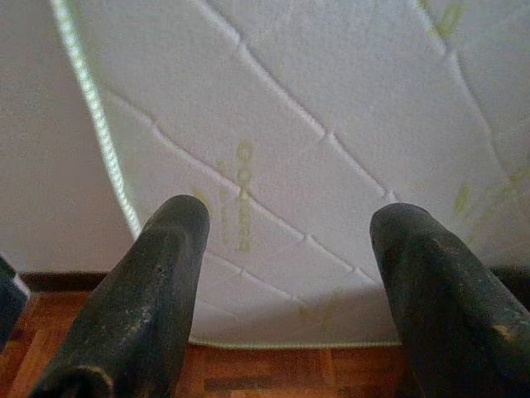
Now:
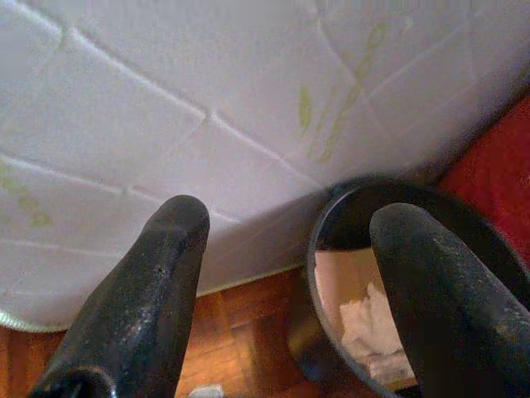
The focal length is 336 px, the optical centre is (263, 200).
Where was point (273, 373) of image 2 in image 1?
out of view
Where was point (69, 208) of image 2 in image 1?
[266, 242]
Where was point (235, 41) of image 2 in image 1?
[425, 148]
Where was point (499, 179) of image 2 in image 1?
out of view
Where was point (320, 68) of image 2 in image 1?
[482, 170]
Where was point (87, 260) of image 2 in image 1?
[251, 286]
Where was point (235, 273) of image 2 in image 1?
[351, 334]
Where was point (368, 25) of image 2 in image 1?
out of view
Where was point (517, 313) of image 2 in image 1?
on the gripper
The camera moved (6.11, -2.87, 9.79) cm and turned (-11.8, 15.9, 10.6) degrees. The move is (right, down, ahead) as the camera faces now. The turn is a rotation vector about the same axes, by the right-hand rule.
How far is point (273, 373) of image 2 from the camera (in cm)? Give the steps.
Match in image 1: out of view, so can't triangulate
Estimated depth ≈ 54.3 cm
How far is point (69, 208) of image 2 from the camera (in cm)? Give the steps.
Match in image 1: (266, 242)
Lens distortion: small
Without the rotation = (266, 242) rotated by (11.8, -15.9, -10.6) degrees = (172, 180)
Shift in x = 172 - 69 = 103 px
Pixels from centre = 172 - 263 = -91 px
Depth = (focal length × move right - pixels from centre × move ahead) / shift = (336 × 6.11 - (-91) × 9.79) / 103 = (2052.96 - (-890.89)) / 103 = 2943.85 / 103 = 28.6 cm
